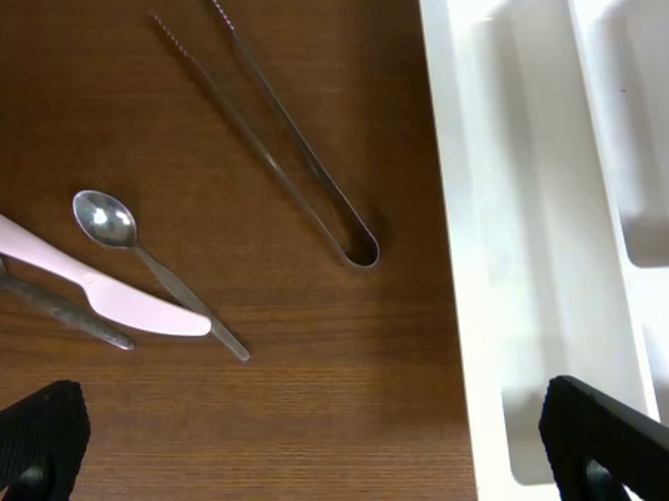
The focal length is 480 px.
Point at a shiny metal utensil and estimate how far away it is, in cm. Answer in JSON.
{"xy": [362, 257], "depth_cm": 30.0}
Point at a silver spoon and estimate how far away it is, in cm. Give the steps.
Pixel: (103, 216)
Edges: (79, 193), (246, 360)
Span in pixels = √((246 − 79)² + (360 − 193)²) = 236 px
Actual span ≈ 13.9 cm
Depth = focal length × actual span ÷ span in pixels = 480 × 13.9 ÷ 236 = 28.3 cm
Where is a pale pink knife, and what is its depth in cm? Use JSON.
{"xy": [124, 305], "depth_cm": 28.6}
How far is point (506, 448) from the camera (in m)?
0.231
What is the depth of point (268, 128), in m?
0.317
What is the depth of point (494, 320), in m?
0.294
